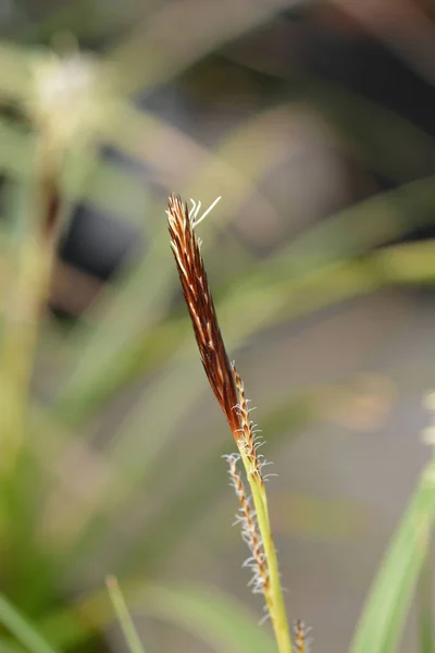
Question: is the out-of-focus white flower located at (66,97) nearer to camera compared to the brown scale on stem located at (202,308)
(Y/N)
Answer: N

Question: So how far is the brown scale on stem located at (202,308) from the out-of-focus white flower located at (66,97)?
Answer: 9.3 centimetres

Question: Compared with the spot at pixel (47,113), is the spot at pixel (270,300) farther from the camera? (Y/N)
Answer: Y

Question: I'm trying to figure out if the spot at pixel (295,285) or the spot at pixel (418,547) is closer to the camera. Which?
Answer: the spot at pixel (418,547)

Question: What distance is there between the spot at pixel (295,285) and the spot at pixel (47,113)?
Answer: 8.1 centimetres

